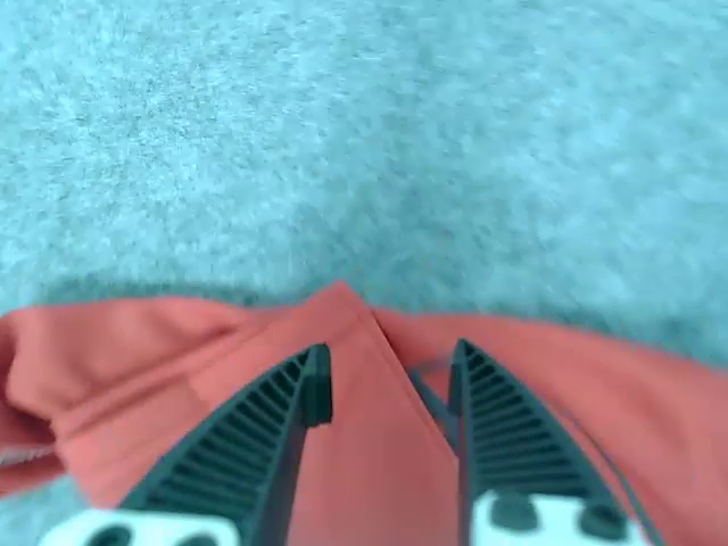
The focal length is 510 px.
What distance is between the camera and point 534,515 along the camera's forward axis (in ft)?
0.237

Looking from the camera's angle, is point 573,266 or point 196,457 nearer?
point 196,457

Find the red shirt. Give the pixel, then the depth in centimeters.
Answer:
(171, 352), 18.0 centimeters

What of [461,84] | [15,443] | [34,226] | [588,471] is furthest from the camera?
[461,84]

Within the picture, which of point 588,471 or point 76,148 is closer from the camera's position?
point 588,471

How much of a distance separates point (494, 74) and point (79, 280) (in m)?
0.194

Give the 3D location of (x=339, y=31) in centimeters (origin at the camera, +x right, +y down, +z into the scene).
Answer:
(-1.0, -10.8, 22.8)

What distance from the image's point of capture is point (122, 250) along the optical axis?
0.670 feet

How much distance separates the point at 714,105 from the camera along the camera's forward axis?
0.235 meters

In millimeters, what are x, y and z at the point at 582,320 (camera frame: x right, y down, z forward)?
(91, 19, 213)

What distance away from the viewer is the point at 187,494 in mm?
82

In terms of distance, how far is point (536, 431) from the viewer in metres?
0.094

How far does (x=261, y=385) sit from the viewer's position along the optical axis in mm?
110

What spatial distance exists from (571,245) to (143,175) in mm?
180

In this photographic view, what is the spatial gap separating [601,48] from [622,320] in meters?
0.124

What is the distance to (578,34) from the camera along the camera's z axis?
236mm

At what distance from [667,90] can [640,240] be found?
73 mm

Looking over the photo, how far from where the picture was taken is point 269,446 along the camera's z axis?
0.309 ft
